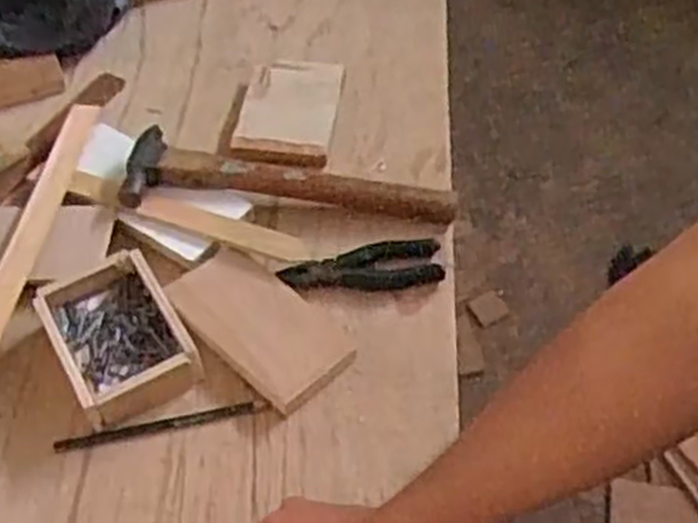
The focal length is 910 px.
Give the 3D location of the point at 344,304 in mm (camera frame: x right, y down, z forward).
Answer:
(-3, 38, 786)

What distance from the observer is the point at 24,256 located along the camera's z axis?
0.817 m

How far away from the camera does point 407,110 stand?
0.933 m

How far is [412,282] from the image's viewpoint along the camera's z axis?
80.1 cm

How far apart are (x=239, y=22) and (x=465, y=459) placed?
0.676 metres

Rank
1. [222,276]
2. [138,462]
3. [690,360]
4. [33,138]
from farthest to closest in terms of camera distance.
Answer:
[33,138]
[222,276]
[138,462]
[690,360]

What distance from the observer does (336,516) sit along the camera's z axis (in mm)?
565

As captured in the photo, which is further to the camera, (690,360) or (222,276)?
(222,276)

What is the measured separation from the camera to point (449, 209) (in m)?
0.835

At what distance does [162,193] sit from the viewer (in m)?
0.831

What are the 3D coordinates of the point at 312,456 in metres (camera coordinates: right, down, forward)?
(-0.029, 0.152, 0.708)

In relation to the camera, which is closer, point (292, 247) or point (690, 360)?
point (690, 360)

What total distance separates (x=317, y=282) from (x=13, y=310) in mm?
262

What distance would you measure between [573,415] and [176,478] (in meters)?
0.357

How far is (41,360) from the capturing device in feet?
2.480

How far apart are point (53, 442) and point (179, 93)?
40.4 centimetres

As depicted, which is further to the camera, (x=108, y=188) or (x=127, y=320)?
(x=108, y=188)

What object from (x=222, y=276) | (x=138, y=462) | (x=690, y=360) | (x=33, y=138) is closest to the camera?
(x=690, y=360)

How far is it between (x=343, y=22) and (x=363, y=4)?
40 mm

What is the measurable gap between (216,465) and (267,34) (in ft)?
1.703

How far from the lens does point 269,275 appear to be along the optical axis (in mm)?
792

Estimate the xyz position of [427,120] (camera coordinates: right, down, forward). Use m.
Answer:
(0.080, -0.144, 0.925)

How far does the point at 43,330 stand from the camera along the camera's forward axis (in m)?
0.757
